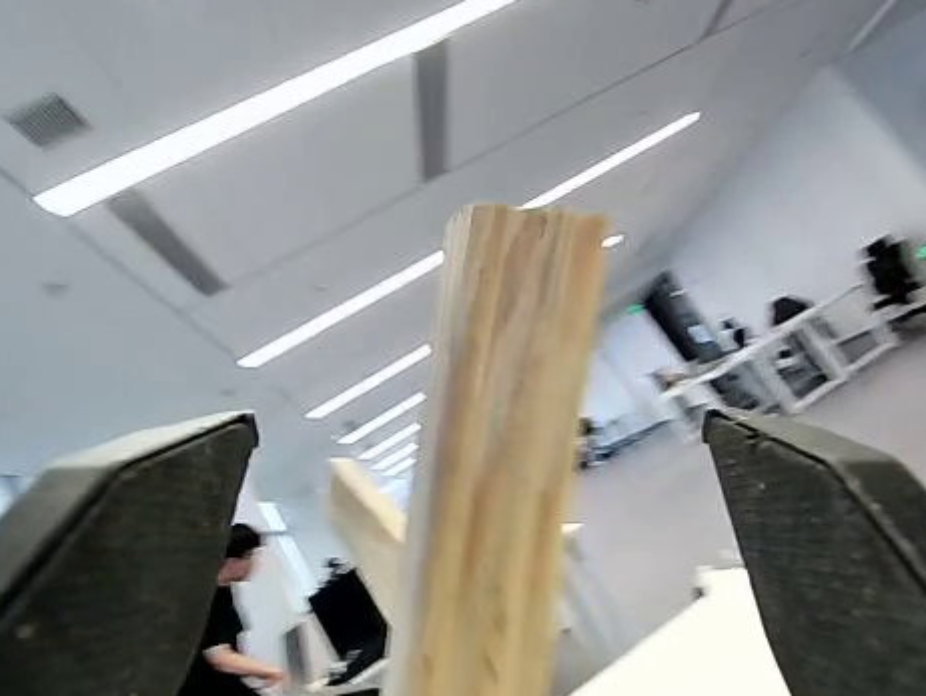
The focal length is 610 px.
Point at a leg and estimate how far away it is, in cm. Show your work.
Location: (494, 528)
Opposite edges: (407, 520), (560, 541)
Size in pixels = sqrt((560 - 407)^2 + (541 - 520)^2) = 154 px
Physical size: about 2.4 cm
Depth = focal length * physical size / size in pixels = 610 * 2.4 / 154 = 9.5 cm
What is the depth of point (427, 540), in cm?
9.1
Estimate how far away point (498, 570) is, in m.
0.091
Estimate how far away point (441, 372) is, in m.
0.097
